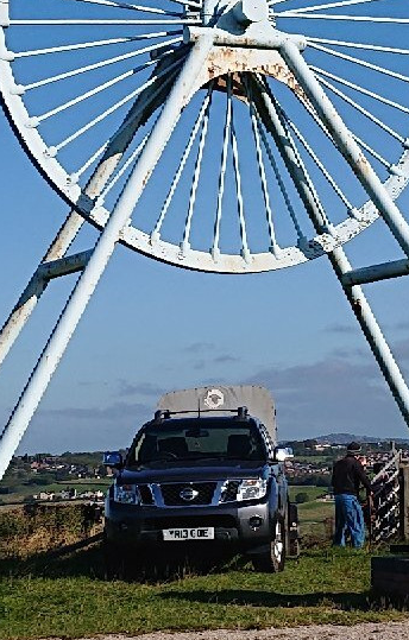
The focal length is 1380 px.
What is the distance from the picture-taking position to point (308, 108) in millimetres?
18753

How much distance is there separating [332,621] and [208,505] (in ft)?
13.8

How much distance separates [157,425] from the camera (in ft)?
56.3

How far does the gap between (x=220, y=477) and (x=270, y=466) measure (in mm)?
1053

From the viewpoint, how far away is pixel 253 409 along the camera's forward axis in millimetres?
23822

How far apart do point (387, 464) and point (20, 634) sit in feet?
47.4

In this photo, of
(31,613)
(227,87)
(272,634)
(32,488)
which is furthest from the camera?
(32,488)

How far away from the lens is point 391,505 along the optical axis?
75.8ft

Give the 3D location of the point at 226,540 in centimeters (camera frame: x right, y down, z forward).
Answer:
(23, 236, 1478)

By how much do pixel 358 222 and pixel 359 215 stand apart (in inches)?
4.0

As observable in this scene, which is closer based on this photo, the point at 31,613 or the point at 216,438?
the point at 31,613

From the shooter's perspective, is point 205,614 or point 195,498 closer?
point 205,614

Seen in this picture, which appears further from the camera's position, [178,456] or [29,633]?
[178,456]

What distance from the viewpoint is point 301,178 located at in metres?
19.2

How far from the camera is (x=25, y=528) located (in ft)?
65.3

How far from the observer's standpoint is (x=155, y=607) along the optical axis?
12121mm

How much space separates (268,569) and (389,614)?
4.40 metres

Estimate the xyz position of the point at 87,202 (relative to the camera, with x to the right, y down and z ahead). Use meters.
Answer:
(-1.44, -1.45, 16.86)

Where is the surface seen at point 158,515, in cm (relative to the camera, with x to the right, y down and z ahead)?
(-49, 211, 1485)

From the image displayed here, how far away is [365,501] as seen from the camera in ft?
75.1

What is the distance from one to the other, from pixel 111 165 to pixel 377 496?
338 inches

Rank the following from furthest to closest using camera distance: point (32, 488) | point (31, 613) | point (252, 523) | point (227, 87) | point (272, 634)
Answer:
point (32, 488) > point (227, 87) > point (252, 523) > point (31, 613) > point (272, 634)

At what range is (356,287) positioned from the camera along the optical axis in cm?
1952
